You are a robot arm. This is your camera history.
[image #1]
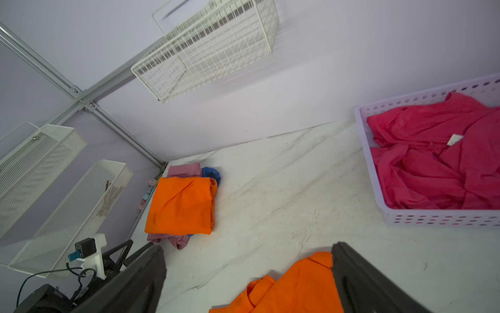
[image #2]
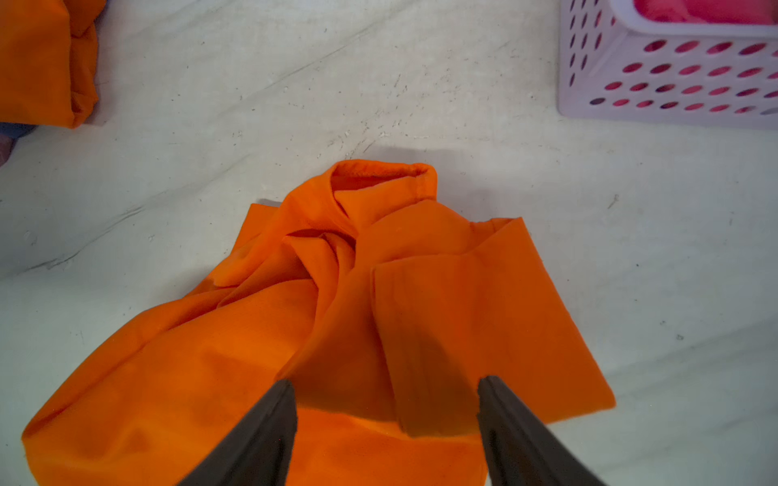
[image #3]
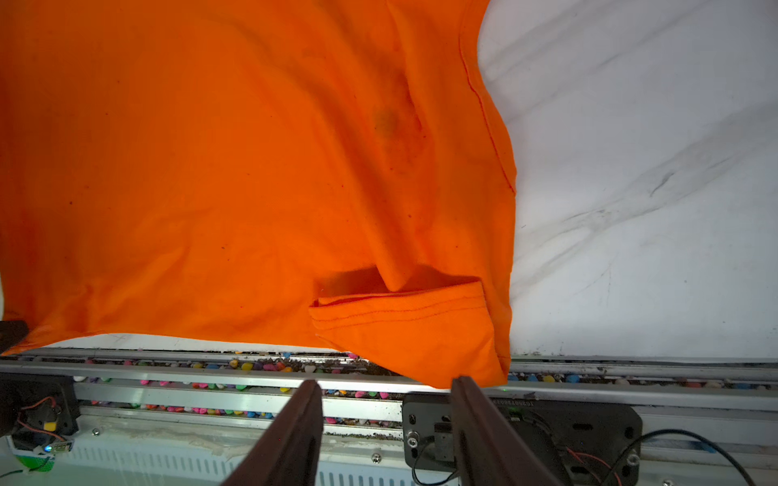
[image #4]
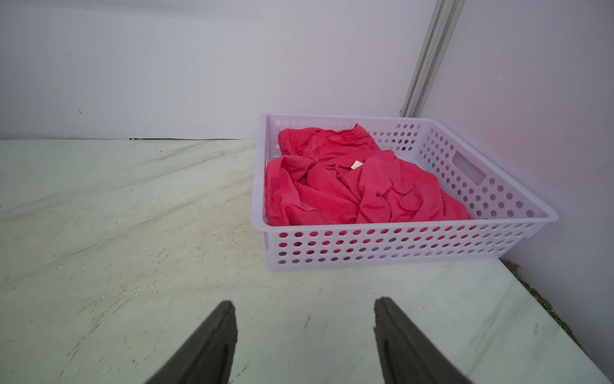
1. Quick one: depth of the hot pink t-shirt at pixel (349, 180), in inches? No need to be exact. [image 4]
13 in.
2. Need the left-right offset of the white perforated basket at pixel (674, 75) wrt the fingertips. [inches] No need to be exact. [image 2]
Right 6 in.
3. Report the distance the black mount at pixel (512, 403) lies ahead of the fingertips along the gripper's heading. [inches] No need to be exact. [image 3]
4 in.
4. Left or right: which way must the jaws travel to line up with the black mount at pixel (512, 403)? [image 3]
Right.
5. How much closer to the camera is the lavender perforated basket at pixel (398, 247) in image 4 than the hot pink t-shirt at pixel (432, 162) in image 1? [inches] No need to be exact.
3 in.
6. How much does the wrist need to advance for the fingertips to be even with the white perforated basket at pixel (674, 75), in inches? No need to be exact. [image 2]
5 in.
